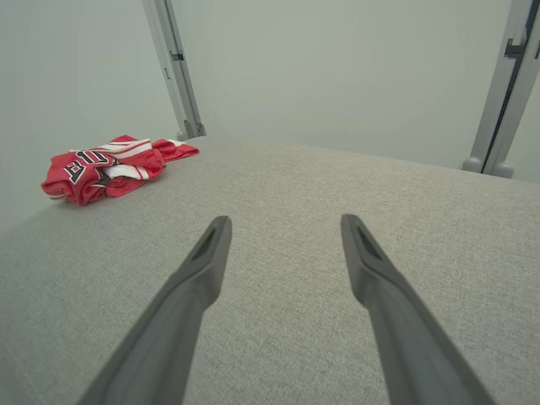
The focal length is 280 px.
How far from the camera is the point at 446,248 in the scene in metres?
0.26

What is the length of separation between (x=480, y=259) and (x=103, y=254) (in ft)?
1.28

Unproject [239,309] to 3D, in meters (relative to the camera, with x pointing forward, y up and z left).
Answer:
(0.236, -0.091, 0.025)

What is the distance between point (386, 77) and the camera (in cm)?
69.4

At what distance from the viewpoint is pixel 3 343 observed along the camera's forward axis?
273mm

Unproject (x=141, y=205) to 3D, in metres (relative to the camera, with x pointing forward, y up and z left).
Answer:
(0.394, -0.004, 0.182)

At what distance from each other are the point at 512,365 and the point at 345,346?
0.353 feet

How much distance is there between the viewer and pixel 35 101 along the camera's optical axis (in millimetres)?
662

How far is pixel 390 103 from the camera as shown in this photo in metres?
0.72

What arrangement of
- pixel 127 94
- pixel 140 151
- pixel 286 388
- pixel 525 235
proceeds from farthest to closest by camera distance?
1. pixel 127 94
2. pixel 140 151
3. pixel 525 235
4. pixel 286 388

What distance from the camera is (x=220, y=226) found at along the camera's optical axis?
100 millimetres

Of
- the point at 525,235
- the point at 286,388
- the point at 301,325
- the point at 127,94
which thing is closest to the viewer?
the point at 286,388

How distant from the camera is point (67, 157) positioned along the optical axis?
0.42 meters

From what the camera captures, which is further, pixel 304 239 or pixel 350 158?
pixel 350 158

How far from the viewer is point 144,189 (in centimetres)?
43.1

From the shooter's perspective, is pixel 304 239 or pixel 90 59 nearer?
pixel 304 239

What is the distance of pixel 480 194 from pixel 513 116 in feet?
1.41

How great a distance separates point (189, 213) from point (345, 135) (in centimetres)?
62.3

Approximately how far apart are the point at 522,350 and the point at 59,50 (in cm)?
98.6

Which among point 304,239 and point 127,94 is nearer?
point 304,239

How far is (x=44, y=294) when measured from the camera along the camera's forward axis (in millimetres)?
294

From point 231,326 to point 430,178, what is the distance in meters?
0.32

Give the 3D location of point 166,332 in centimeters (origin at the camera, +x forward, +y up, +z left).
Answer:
(6.3, -3.0, 2.4)
